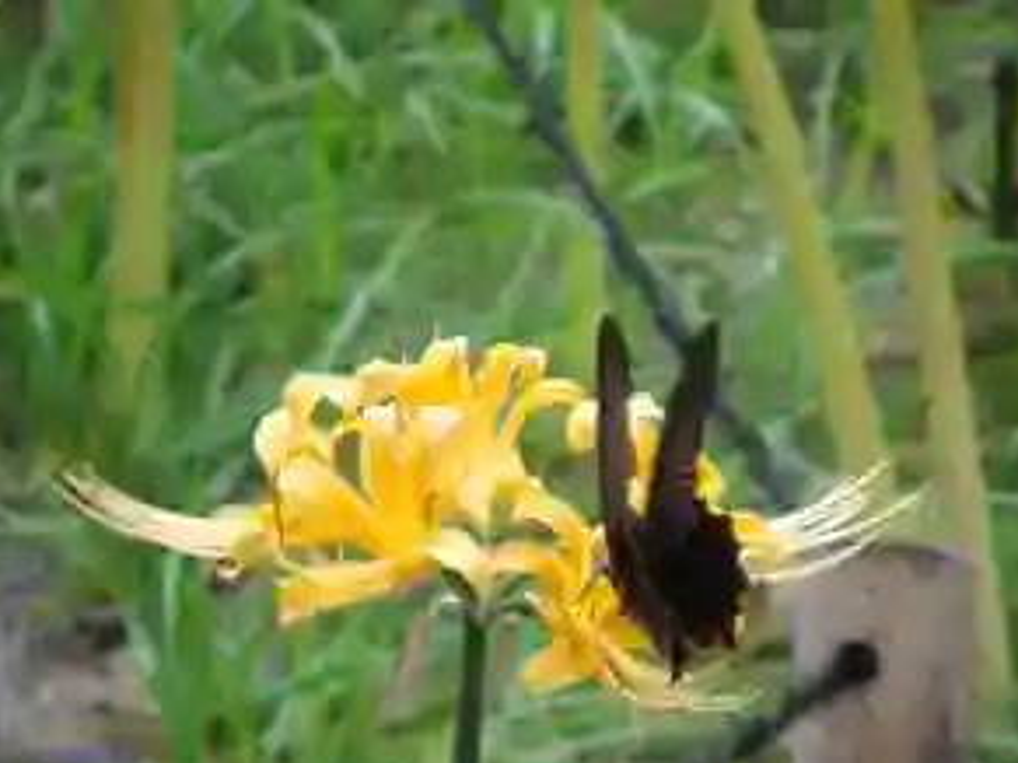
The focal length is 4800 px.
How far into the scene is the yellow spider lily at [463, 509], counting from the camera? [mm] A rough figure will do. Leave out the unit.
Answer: 1119
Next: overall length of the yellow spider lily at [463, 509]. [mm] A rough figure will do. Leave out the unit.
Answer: 190
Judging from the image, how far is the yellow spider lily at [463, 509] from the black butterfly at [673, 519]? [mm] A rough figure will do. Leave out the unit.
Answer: 63
